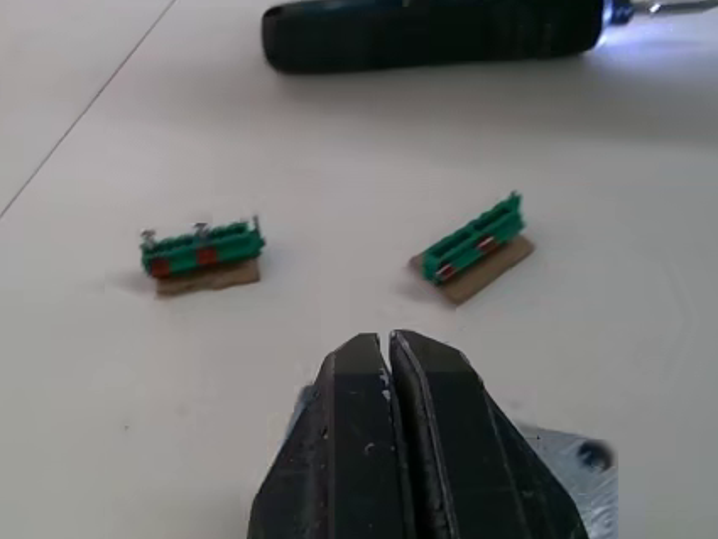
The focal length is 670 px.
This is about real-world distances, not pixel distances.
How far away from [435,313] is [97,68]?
27.1cm

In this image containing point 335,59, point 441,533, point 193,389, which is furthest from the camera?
point 335,59

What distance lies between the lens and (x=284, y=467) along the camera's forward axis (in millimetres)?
68

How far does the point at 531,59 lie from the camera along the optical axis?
36.9cm

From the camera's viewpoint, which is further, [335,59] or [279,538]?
[335,59]

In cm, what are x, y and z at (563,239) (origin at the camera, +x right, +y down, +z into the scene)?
(8.5, -1.2, 28.3)

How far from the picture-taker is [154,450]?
22.5cm

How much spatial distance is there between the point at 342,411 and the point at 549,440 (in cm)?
9.7

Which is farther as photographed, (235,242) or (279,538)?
(235,242)

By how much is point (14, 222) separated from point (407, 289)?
191 millimetres

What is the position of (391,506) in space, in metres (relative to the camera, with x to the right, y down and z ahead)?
(0.003, 0.022, 0.061)

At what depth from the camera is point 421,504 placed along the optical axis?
0.209 ft

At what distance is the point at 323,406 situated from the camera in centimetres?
7.4

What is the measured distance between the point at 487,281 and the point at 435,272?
0.073ft

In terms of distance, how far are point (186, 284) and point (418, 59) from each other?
0.174m

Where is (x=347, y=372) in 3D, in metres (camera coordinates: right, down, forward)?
(-0.001, 0.012, 0.077)

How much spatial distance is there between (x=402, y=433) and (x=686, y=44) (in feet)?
1.225

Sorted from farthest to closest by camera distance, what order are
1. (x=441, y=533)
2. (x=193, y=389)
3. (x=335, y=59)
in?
1. (x=335, y=59)
2. (x=193, y=389)
3. (x=441, y=533)

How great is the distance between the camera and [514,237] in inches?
10.93

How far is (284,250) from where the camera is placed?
0.288 m

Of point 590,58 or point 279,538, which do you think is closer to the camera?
point 279,538

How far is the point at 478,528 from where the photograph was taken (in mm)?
59

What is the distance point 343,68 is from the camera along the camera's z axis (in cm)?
35.4
